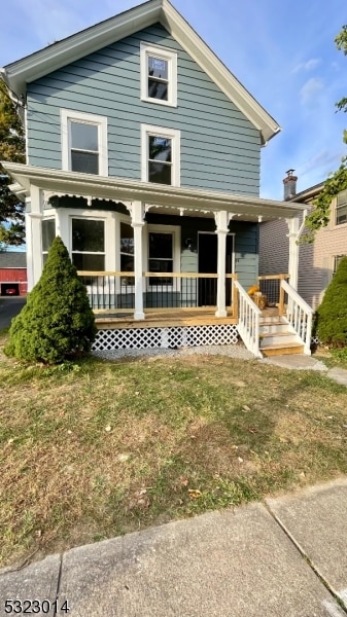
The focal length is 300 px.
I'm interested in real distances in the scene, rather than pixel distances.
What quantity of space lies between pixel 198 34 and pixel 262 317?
7.52 m

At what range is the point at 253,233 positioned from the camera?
9.21m

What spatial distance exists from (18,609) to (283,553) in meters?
1.43

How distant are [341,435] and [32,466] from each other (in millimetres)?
3010

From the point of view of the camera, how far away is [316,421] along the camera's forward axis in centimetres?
345

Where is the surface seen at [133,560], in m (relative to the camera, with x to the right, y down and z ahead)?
(-0.23, 1.43, 1.71)

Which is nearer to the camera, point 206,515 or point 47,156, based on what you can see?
point 206,515

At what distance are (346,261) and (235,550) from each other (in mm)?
7104

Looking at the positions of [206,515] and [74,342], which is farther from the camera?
[74,342]

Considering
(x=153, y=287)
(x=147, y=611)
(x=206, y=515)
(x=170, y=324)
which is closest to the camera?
(x=147, y=611)

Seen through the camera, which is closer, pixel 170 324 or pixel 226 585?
pixel 226 585

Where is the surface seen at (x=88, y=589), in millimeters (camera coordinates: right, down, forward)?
(-438, 1443, 1547)

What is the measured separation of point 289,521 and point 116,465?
138cm

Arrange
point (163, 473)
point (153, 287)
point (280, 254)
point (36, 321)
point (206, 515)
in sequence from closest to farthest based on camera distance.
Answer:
point (206, 515)
point (163, 473)
point (36, 321)
point (153, 287)
point (280, 254)

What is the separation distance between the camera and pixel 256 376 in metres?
4.95

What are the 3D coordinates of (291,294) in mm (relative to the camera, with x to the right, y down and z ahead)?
(2711, -318, 6910)

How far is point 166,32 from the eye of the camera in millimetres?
8047

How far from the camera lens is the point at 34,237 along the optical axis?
5684 mm

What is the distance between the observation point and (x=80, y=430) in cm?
311

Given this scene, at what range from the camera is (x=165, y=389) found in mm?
4234

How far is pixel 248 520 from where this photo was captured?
2.01 metres

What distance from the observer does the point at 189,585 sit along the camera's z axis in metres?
1.57

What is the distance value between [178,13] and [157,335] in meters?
8.12
